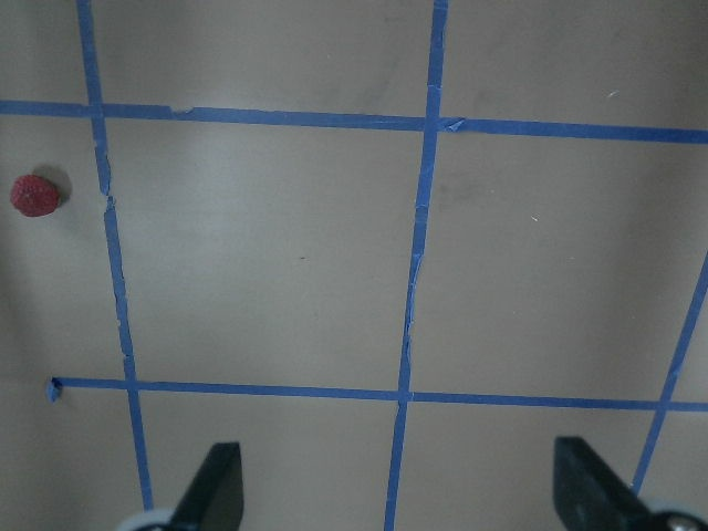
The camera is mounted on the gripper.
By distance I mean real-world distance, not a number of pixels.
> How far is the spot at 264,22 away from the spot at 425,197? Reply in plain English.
The segment joining the spot at 264,22 and the spot at 425,197 has a length of 0.167 metres.
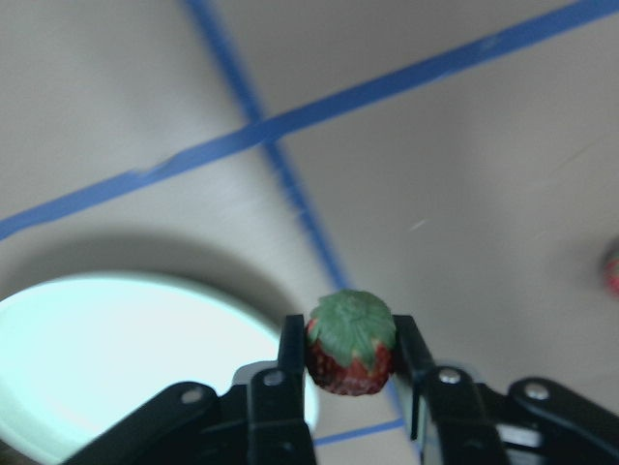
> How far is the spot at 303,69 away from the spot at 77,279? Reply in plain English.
The segment joining the spot at 303,69 and the spot at 77,279 has a length of 0.161 metres.
